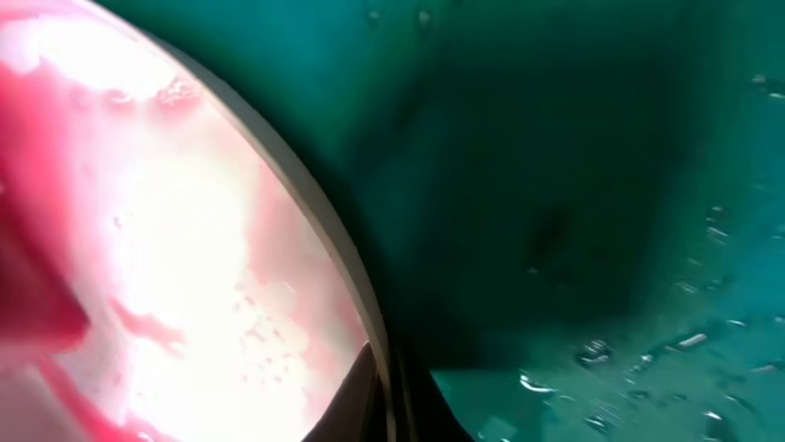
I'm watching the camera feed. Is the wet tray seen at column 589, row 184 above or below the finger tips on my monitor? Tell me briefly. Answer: The wet tray seen at column 589, row 184 appears above the finger tips in the picture.
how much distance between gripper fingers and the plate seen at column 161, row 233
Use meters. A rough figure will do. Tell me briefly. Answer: The plate seen at column 161, row 233 sits 0.07 m from the gripper's fingertips.
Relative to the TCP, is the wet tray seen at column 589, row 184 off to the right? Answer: Yes.
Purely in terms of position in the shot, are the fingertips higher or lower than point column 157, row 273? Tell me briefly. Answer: The fingertips are lower in the shot.
